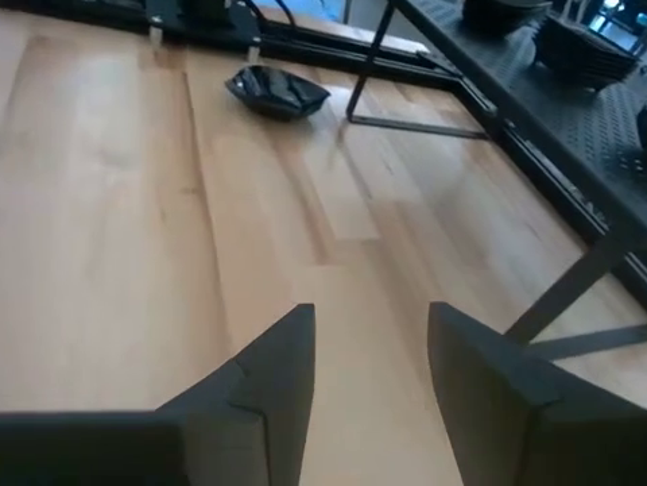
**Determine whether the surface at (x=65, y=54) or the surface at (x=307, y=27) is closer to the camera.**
surface at (x=65, y=54)

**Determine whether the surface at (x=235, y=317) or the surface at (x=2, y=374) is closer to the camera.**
surface at (x=2, y=374)

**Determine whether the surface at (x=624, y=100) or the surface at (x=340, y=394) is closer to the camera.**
surface at (x=340, y=394)

